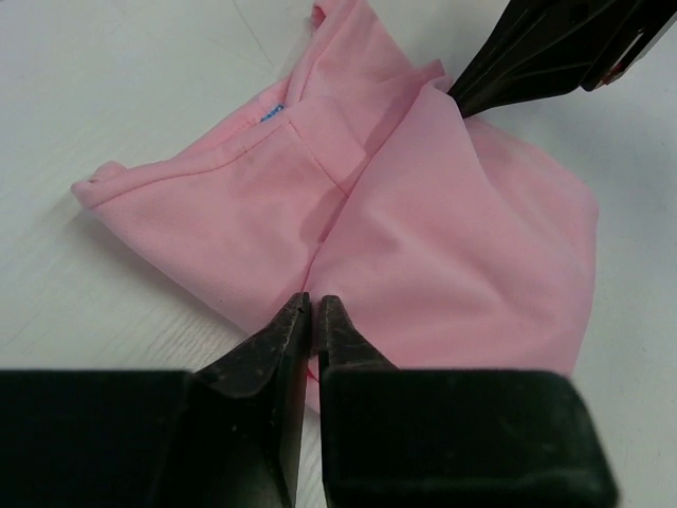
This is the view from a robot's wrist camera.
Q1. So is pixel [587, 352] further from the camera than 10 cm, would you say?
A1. Yes.

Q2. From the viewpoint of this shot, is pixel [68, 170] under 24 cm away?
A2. Yes.

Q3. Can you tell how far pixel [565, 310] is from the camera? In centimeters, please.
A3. 19.3 cm.

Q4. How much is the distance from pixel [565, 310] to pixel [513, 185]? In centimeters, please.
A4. 7.1 cm.

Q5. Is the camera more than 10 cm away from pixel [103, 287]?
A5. Yes.

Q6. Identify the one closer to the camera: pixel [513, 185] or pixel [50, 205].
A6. Pixel [50, 205].

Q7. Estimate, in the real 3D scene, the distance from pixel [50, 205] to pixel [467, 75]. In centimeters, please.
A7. 21.5 cm.

